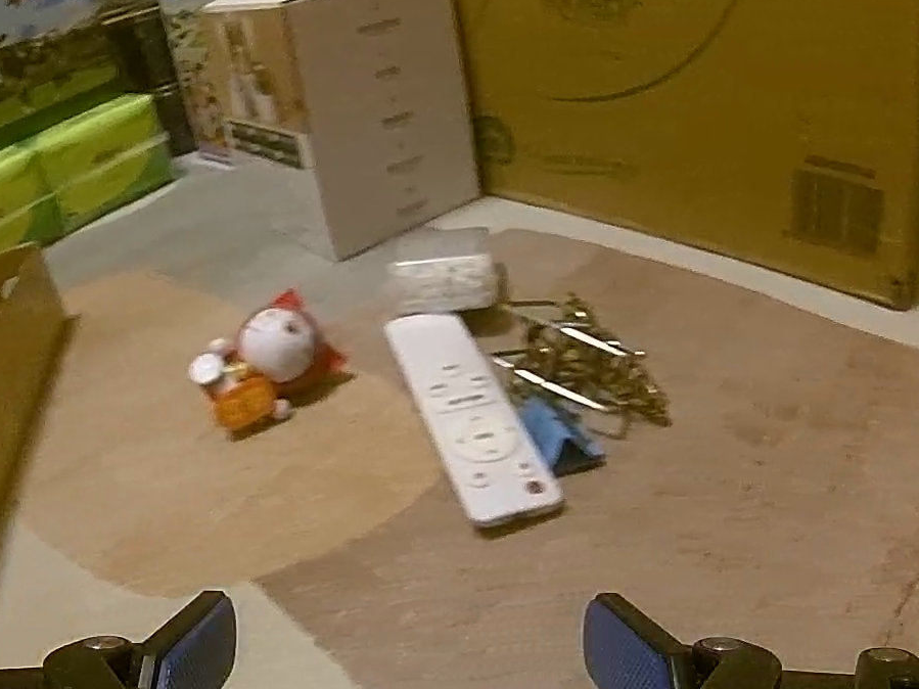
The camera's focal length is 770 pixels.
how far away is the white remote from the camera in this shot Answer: 0.31 metres.
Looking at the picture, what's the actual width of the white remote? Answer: 0.04 metres.
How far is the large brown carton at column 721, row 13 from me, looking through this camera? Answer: 0.35 metres.
